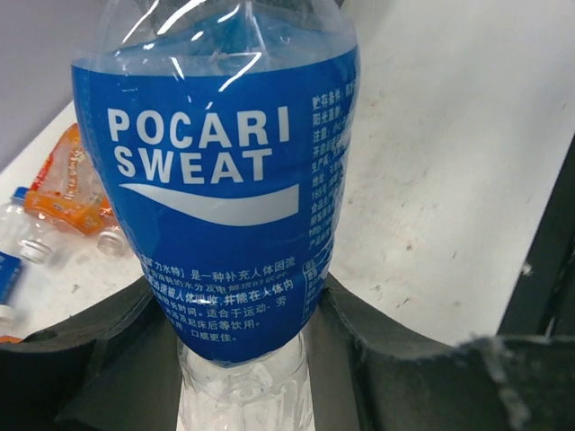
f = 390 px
**Question:** how much left or right till im lined up with the blue label at pixel (216, 148)
Use a full sentence.
**Answer:** The TCP must translate sideways to align with the blue label at pixel (216, 148), by 0.2 cm left.

**Question:** what depth is the blue label at pixel (216, 148) at
Use a full sentence.
**Answer:** In this image, the depth of the blue label at pixel (216, 148) is roughly 6.9 cm.

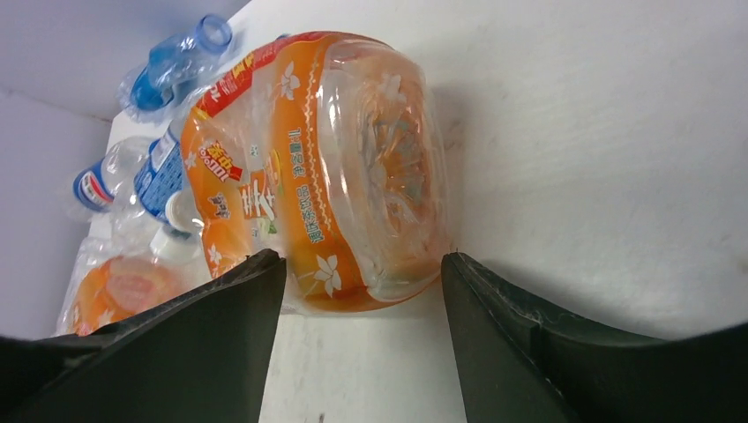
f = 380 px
**Question:** how much left or right till im lined up with the white cap at pixel (175, 246)
Use a full sentence.
**Answer:** The TCP must translate sideways to align with the white cap at pixel (175, 246), by 13.9 cm left.

**Question:** what depth is the white cap at pixel (175, 246) at
Use a full sentence.
**Answer:** In this image, the depth of the white cap at pixel (175, 246) is roughly 27.6 cm.

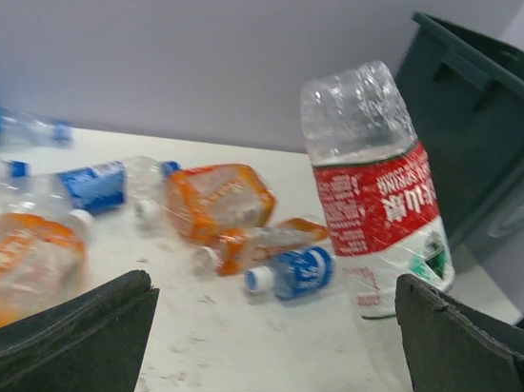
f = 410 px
**Question:** how much left or right till im lined up with the orange bottle at pixel (219, 195)
Use a full sentence.
**Answer:** The TCP must translate sideways to align with the orange bottle at pixel (219, 195), by 9.3 cm left.

**Question:** what depth is the orange bottle at pixel (219, 195) at
Use a full sentence.
**Answer:** In this image, the depth of the orange bottle at pixel (219, 195) is roughly 58.2 cm.

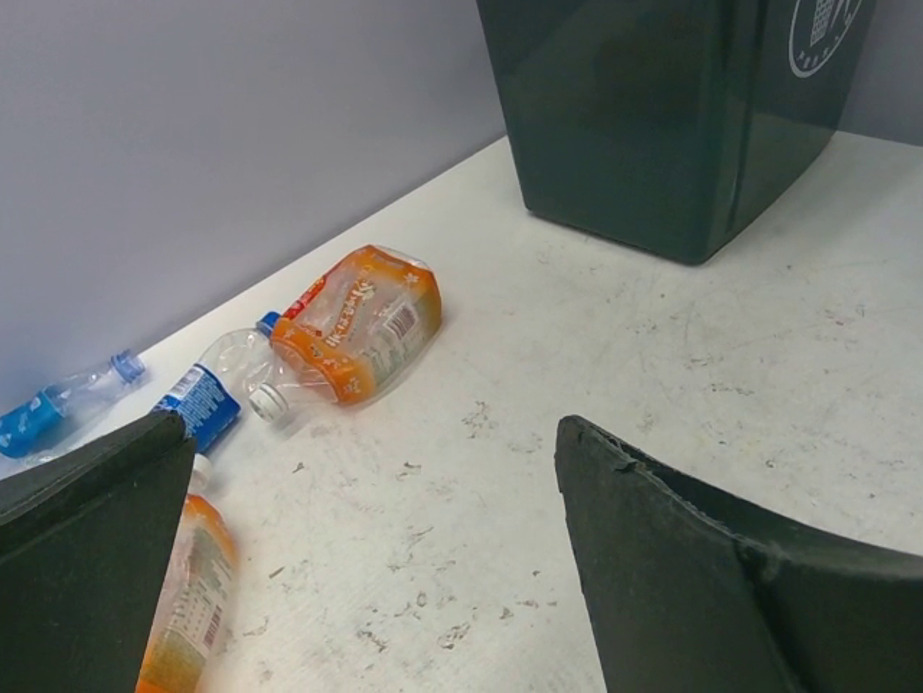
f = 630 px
**Question:** how much left or right till im lined up with the blue label at pixel (201, 400)
Use a full sentence.
**Answer:** The TCP must translate sideways to align with the blue label at pixel (201, 400), by 15.8 cm left.

**Question:** what depth is the blue label at pixel (201, 400) at
Use a full sentence.
**Answer:** In this image, the depth of the blue label at pixel (201, 400) is roughly 53.1 cm.

